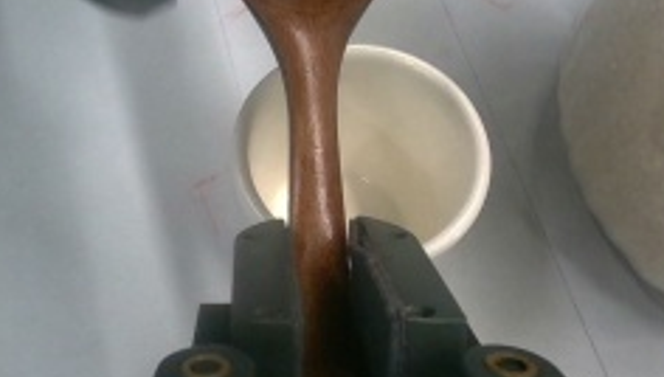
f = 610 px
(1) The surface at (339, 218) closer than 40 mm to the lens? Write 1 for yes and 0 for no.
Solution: 0
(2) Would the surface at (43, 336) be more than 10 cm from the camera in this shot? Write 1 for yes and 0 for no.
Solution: 1
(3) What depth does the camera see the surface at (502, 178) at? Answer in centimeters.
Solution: 23.3 cm
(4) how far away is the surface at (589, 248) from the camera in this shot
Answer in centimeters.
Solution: 22.4 cm
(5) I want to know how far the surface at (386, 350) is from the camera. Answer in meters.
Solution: 0.075 m
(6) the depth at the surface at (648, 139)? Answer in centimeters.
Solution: 17.3 cm
